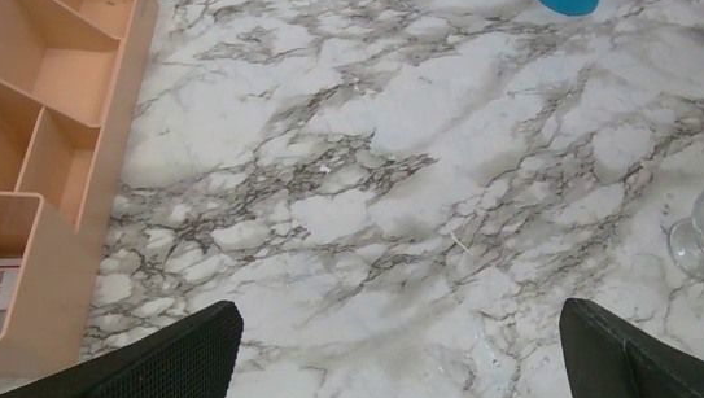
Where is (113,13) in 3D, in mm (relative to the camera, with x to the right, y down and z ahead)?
(-199, -156, 516)

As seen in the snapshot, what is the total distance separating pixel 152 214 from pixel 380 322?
7.22 inches

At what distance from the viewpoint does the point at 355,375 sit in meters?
0.377

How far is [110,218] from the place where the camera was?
42.6 cm

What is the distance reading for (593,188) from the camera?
45.8 centimetres

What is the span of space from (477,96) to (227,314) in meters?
0.402

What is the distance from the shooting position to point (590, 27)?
0.551 metres

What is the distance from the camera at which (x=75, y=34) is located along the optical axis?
0.449 meters

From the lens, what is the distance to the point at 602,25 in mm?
554

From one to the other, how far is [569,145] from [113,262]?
373 mm

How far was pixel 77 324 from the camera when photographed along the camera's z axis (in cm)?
37.5

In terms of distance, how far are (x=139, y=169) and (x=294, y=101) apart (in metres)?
0.132

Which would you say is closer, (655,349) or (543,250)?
(655,349)

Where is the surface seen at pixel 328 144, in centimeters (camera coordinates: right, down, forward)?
(-1.7, -4.3, 46.7)

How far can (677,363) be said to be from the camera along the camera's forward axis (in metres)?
0.089

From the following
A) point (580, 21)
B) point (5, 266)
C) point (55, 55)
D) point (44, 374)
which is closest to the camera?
point (44, 374)

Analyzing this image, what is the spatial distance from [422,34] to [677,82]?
256mm

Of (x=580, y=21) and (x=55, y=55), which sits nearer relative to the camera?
(x=55, y=55)

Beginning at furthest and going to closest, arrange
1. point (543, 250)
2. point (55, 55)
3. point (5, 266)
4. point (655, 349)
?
point (55, 55) → point (543, 250) → point (5, 266) → point (655, 349)

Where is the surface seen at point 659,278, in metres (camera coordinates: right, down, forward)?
(0.248, 0.063, 0.420)

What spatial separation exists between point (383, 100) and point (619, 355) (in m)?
0.409

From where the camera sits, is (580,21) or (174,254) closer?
(174,254)

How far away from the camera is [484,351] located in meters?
0.387
